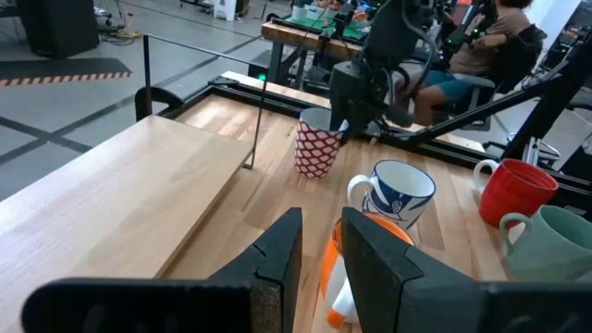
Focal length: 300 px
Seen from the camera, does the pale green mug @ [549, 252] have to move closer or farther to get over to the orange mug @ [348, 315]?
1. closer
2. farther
1. closer
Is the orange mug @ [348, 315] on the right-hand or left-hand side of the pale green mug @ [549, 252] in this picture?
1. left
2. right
1. left
